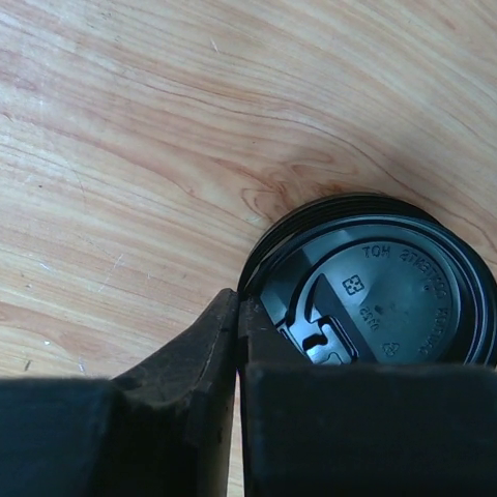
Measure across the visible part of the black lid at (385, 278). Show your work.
Real span ≈ 9.1 cm
Opposite edges: (240, 278), (493, 279)
Apparent span = √((493 - 240)² + (279 - 278)²) = 253 px
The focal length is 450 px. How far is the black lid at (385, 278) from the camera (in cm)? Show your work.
Depth = focal length · real span / apparent span = 450 · 9.1 / 253 = 16.2 cm
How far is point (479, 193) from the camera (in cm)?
18.1
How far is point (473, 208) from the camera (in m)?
0.185
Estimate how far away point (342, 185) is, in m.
0.175
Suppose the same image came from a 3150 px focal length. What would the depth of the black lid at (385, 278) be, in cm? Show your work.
Depth = focal length · real span / apparent span = 3150 · 9.1 / 253 = 113.3 cm
